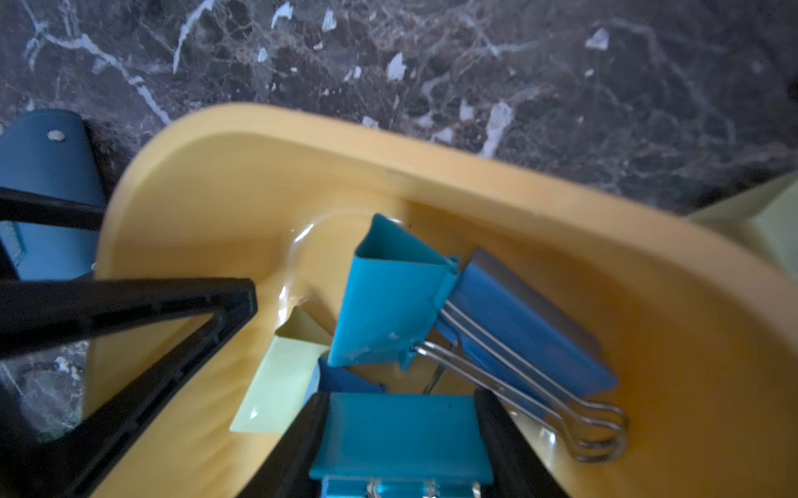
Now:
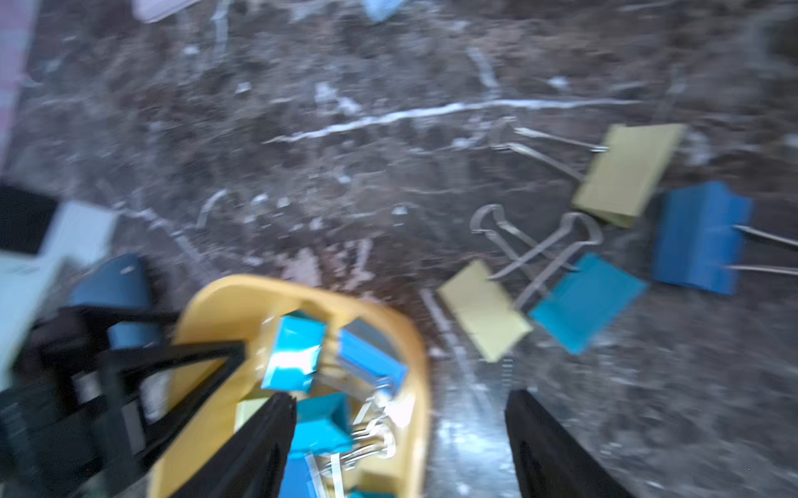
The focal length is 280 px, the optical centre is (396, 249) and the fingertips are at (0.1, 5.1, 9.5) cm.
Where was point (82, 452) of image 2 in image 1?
out of view
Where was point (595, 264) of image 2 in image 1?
out of view
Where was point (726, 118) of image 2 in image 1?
out of view
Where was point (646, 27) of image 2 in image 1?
out of view
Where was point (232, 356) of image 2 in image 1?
[226, 309]
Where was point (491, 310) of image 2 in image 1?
out of view
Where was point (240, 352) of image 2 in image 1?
[245, 300]
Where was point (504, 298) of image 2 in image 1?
out of view
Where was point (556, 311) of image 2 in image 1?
out of view
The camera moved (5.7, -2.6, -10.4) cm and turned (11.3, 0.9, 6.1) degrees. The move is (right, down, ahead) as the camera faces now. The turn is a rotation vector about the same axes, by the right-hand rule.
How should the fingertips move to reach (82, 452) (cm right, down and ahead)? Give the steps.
Match in image 1: out of view, so can't triangulate
Depth ≈ 13.3 cm
Right of the camera ≈ -15.0 cm
Down from the camera ≈ 9.0 cm
Offset = (right, down, depth) − fingertips = (-15.0, 9.0, 13.3) − (0.1, 5.1, 9.5) = (-15.1, 3.9, 3.8) cm
Would the fingertips close on that exact spot? no
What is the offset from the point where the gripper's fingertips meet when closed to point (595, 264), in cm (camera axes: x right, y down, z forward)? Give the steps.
Match in image 1: out of view, so can't triangulate
Depth ≈ 16.7 cm
Right of the camera = (x − centre x) × depth ÷ focal length = (595 − 396) × 16.7 ÷ 280 = 11.9 cm
Down from the camera = (y − centre y) × depth ÷ focal length = (264 − 249) × 16.7 ÷ 280 = 0.9 cm
Offset = (right, down, depth) − fingertips = (11.9, 0.9, 16.7) − (0.1, 5.1, 9.5) = (11.8, -4.2, 7.2) cm
Would the fingertips close on that exact spot? no
